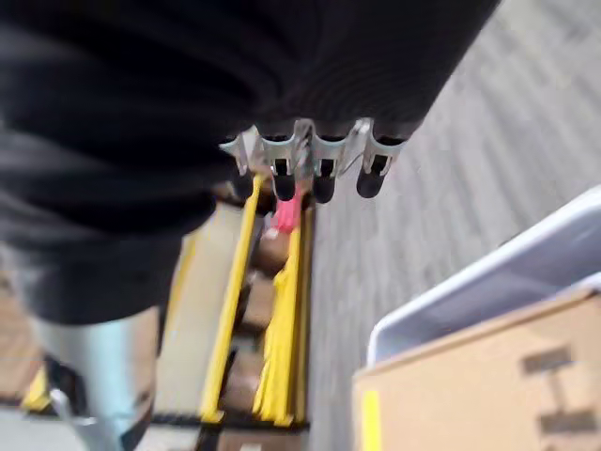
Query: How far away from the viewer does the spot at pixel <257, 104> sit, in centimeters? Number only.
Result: 7.0
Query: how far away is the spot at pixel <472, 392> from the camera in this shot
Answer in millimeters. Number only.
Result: 242
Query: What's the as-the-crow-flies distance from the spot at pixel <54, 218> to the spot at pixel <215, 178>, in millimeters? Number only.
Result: 51
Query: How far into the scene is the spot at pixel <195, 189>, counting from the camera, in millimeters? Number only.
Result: 74
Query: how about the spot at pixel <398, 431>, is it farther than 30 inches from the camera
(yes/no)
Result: No.
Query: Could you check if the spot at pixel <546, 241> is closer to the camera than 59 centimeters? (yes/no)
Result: Yes.
